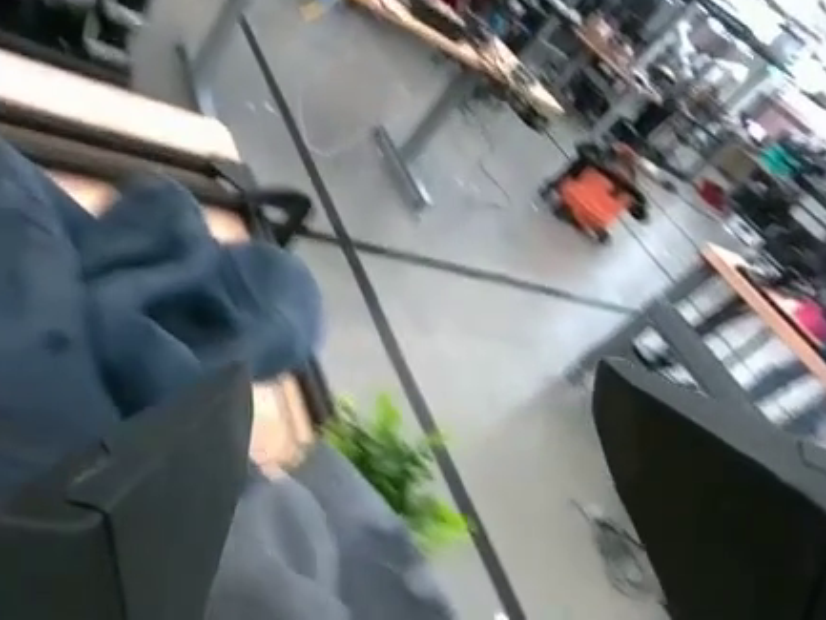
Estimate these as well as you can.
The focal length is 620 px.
Operator: To line the hand up with the grey cloth near (325, 561), how far left or right, and how far up or down in cm?
Robot: 2.6 left; 15.5 down
Operator: Compute the up-down displacement of the small green plant from the gripper's pointing axis in the tool frame. (Unit: cm)
Robot: 17.9 down
Operator: Quick check: fingertips to the small green plant, along the approach axis, how far in cm?
Robot: 21.7
Operator: If the hand keeps moving straight where it points, how far until the fingertips are level with the grey cloth near (325, 561) in cm?
Robot: 11.3
